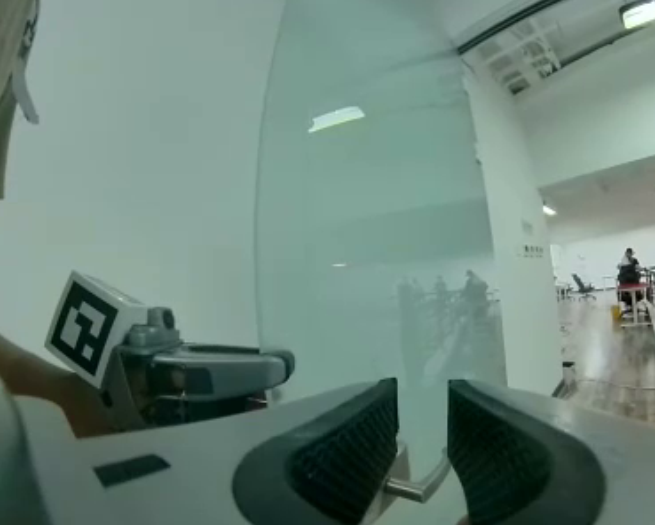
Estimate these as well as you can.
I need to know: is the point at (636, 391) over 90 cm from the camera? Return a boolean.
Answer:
true
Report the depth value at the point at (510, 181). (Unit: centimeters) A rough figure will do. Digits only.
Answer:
160
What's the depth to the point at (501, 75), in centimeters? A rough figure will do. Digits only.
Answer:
176
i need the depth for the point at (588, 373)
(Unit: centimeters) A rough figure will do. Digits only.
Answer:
184
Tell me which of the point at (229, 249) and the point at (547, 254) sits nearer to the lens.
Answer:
point at (229, 249)
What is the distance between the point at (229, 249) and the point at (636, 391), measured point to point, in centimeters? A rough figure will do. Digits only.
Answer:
315
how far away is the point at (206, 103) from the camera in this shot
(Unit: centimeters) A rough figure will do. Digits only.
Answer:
68
